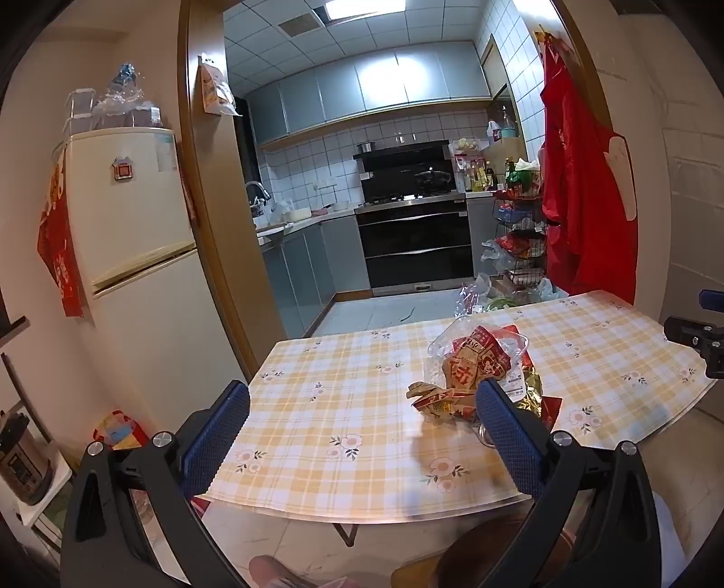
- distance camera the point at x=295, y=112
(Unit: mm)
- Looks like 2149 mm.
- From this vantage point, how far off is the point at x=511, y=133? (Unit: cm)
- It's 149 cm away.
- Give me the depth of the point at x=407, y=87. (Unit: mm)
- It's 1884 mm away.
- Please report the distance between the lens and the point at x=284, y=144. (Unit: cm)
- The camera is 246 cm from the point at x=284, y=144.
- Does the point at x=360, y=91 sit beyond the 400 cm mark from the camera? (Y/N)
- N
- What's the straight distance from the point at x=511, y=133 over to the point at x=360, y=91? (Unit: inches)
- Estimated: 53 in.
